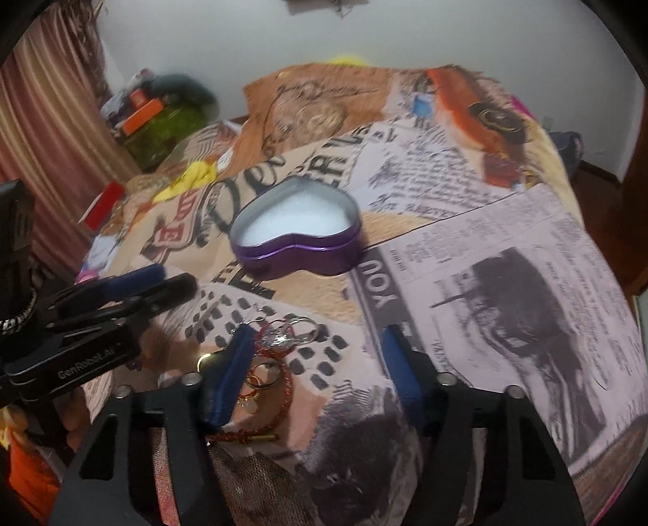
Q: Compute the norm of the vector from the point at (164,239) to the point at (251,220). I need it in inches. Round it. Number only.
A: 7
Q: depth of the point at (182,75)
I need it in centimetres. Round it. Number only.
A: 104
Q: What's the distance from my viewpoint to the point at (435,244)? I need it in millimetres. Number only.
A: 182
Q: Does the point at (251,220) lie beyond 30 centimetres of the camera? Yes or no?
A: no
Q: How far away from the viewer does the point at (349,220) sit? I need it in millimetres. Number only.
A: 181
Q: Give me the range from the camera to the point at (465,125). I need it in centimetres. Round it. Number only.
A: 42
